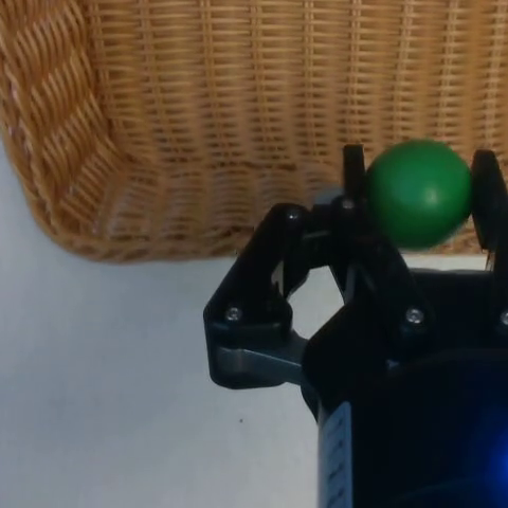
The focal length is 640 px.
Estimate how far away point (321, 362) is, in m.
0.14
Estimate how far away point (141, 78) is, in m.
0.35
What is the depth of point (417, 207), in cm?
20.0
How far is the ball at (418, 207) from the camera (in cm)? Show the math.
Physical size ~ 3.6 cm
Endpoints: (418, 140), (418, 250)
Apparent size = 250 - 140 = 110 px
Distance = focal length * physical size / apparent size = 640 * 3.6 / 110 = 20.9 cm
